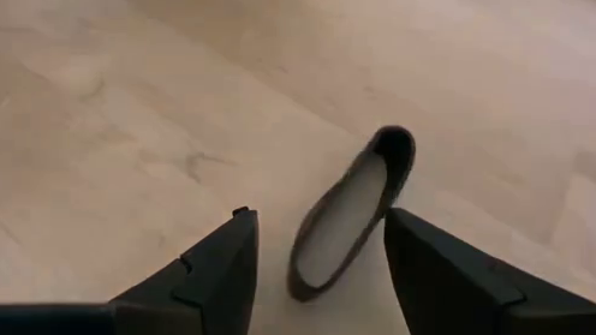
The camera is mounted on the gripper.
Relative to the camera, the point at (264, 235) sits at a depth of 123 millimetres.
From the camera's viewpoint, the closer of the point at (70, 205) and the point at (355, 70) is the point at (70, 205).
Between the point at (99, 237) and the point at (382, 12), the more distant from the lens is the point at (382, 12).
